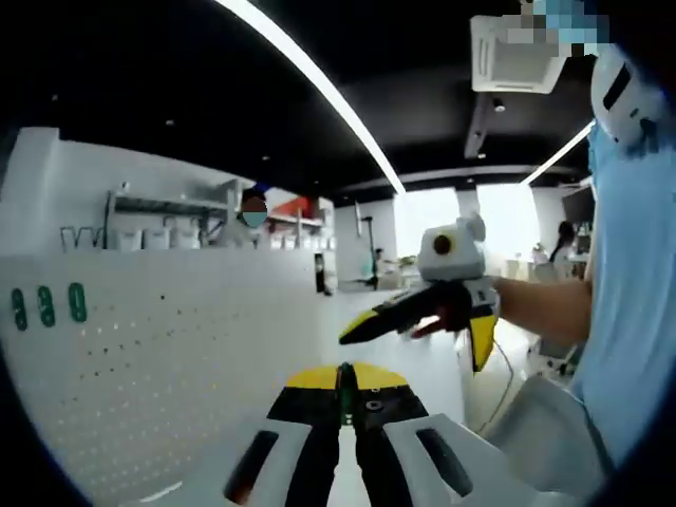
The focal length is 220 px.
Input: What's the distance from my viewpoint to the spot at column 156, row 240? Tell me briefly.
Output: 1.55 m from the camera.
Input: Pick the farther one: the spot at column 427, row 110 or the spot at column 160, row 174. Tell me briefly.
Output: It's the spot at column 427, row 110.
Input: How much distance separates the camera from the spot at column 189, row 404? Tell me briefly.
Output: I'd say 0.22 m.
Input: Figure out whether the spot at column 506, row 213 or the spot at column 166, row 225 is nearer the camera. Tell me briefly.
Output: The spot at column 166, row 225 is nearer the lens.
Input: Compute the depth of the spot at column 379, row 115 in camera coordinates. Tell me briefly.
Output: 2.59 m or so.
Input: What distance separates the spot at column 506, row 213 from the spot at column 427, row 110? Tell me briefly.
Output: Best guess: 3.27 m.
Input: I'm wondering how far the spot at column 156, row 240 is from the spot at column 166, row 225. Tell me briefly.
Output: It's about 0.75 m.
